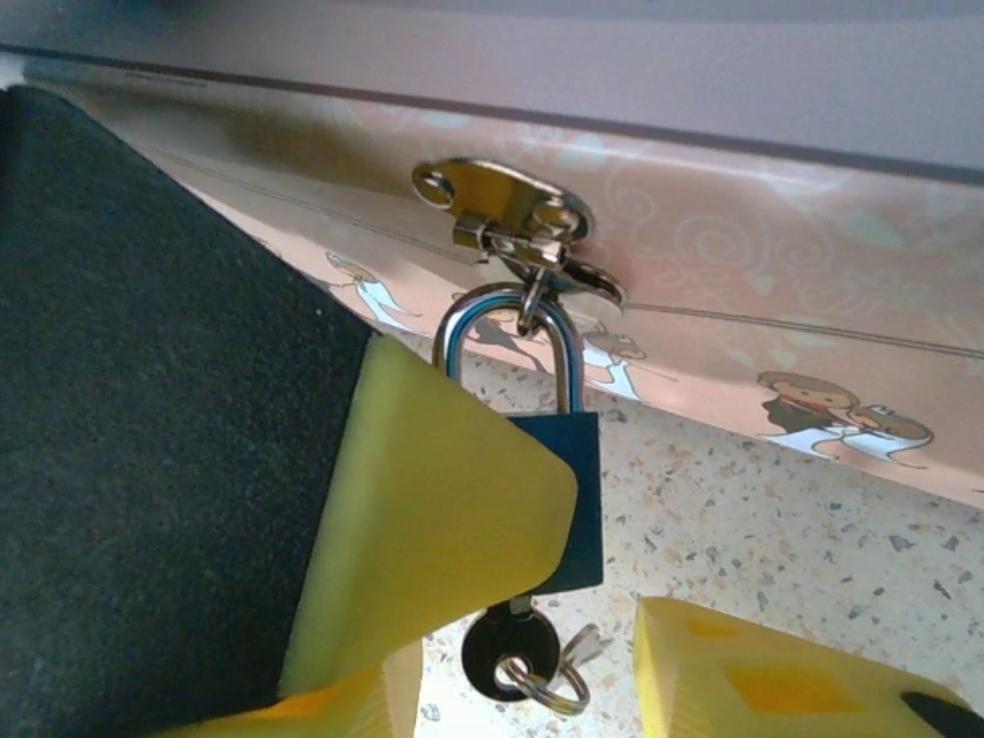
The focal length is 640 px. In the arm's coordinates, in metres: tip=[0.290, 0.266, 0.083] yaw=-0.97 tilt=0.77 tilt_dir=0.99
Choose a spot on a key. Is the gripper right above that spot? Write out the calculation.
Key: pixel (512, 649)
Where the gripper would land: (526, 628)
Gap right in the picture ≈ 0.000 m
Gap up in the picture ≈ -0.002 m
Picture right, in the arm's axes = (cos(yaw), sin(yaw)) = (cos(-0.97), sin(-0.97)) = (0.565, -0.825)
Picture up, in the arm's axes = (-sin(yaw), cos(yaw)) = (0.825, 0.565)
Move = gap right × picture right + gap up × picture up = 0.000 × (0.565, -0.825) + (-0.002) × (0.825, 0.565) = (-0.002, -0.001) m
Goal = tip + move = (0.290, 0.266) + (-0.002, -0.001) = (0.288, 0.265) m
Length of the move = √((-0.002)² + (-0.001)²) = 0.002 m
Lined up (within 0.02 m)? 0.002 < 0.02, so yes
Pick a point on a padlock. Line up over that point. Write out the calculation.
Padlock: pixel (588, 504)
Where the gripper would land: (526, 628)
Gap right in the picture ≈ 0.012 m
Gap up in the picture ≈ 0.017 m
Picture right, in the arm's axes = (cos(yaw), sin(yaw)) = (cos(-0.97), sin(-0.97)) = (0.565, -0.825)
Picture up, in the arm's axes = (-sin(yaw), cos(yaw)) = (0.825, 0.565)
Move = gap right × picture right + gap up × picture up = 0.012 × (0.565, -0.825) + 0.017 × (0.825, 0.565) = (0.021, 0.000) m
Goal = tip + move = (0.290, 0.266) + (0.021, 0.000) = (0.311, 0.266) m
Length of the move = √(0.021² + 0.000²) = 0.021 m
Lined up already (within 0.02 m)? 0.021 ≥ 0.02, so no
